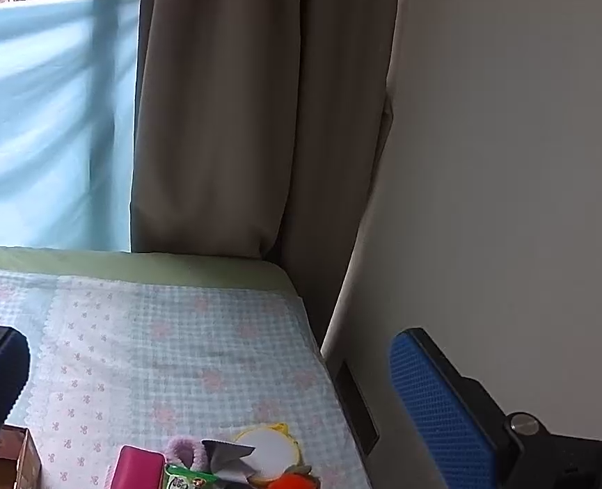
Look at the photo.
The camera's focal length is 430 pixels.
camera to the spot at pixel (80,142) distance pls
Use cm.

Approx. 100.1 cm

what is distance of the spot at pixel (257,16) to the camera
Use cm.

Approx. 74.0 cm

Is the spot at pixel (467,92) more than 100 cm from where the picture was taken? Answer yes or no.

No

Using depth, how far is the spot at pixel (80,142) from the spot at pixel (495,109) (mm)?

Approx. 983 mm

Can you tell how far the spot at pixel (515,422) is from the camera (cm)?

Approx. 7.9 cm

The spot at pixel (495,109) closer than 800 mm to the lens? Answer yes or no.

Yes

